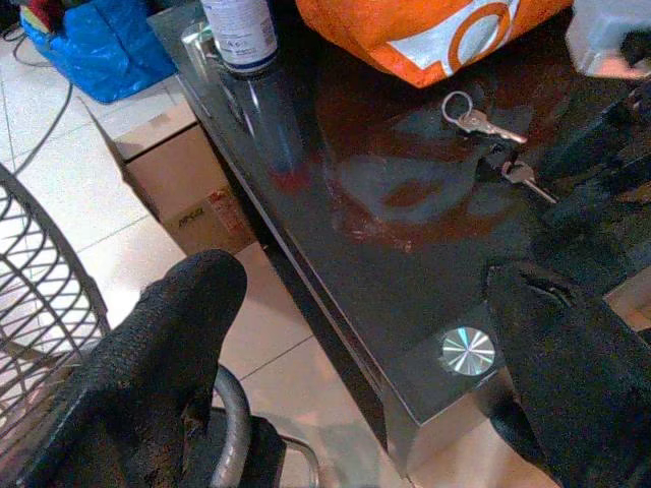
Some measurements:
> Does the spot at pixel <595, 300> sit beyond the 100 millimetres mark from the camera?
No
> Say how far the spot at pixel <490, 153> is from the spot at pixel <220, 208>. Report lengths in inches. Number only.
26.9
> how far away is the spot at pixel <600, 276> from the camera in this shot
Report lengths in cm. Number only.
23.7
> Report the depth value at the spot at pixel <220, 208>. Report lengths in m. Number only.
0.883
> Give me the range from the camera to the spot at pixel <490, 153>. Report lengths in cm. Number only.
29.9
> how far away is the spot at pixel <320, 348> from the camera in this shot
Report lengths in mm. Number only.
842
